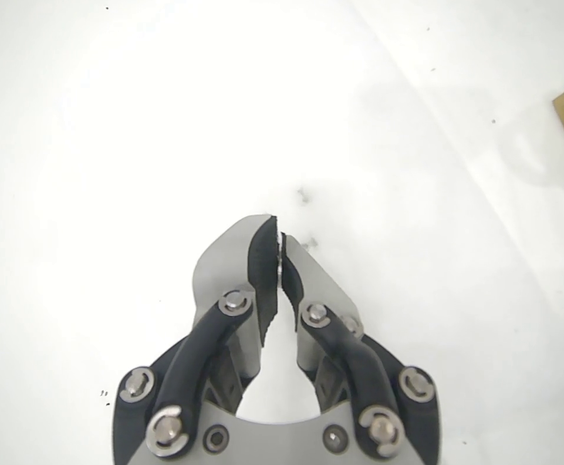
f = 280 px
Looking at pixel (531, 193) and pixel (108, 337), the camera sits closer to pixel (531, 193).
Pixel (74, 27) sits 209 millimetres from the camera.
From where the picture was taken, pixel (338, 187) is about 157 millimetres away.
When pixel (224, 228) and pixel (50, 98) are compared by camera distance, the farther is pixel (50, 98).
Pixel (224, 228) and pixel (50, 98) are 179 millimetres apart.
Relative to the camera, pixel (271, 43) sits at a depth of 170 millimetres.
